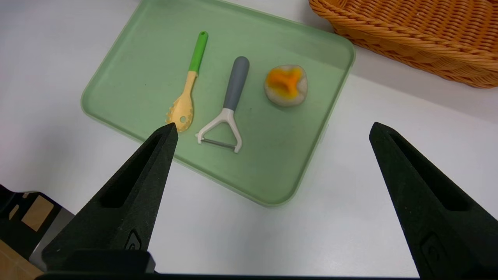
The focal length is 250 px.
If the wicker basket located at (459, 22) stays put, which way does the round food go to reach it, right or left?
right
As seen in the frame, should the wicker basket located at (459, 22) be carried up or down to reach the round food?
down
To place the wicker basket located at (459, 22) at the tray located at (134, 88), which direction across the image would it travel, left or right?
left
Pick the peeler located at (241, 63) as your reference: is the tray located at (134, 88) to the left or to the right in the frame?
left
